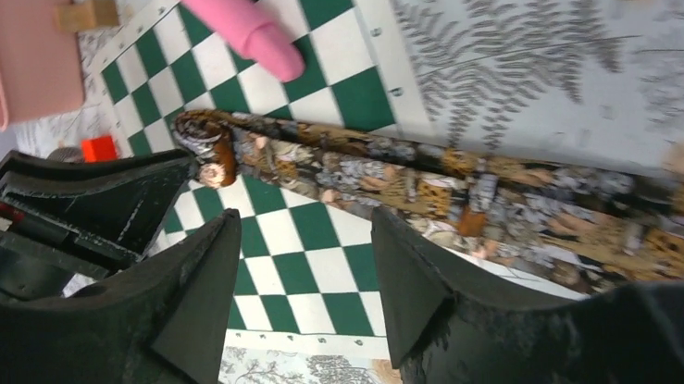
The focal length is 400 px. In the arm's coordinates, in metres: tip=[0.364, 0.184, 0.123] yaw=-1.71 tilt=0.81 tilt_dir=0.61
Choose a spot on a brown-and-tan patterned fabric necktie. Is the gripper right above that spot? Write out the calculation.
Brown-and-tan patterned fabric necktie: pixel (590, 227)
Where the gripper would land: (415, 150)
Gap right in the picture ≈ 0.091 m
Gap up in the picture ≈ -0.023 m
Picture right, in the arm's axes = (cos(yaw), sin(yaw)) = (cos(-1.71), sin(-1.71)) = (-0.139, -0.990)
Picture up, in the arm's axes = (-sin(yaw), cos(yaw)) = (0.990, -0.139)
Move = gap right × picture right + gap up × picture up = 0.091 × (-0.139, -0.990) + (-0.023) × (0.990, -0.139) = (-0.035, -0.087) m
New position = tip + move = (0.364, 0.184) + (-0.035, -0.087) = (0.329, 0.097) m
Distance to move = √((-0.035)² + (-0.087)²) = 0.094 m
Lined up (within 0.02 m)? 0.094 ≥ 0.02, so no
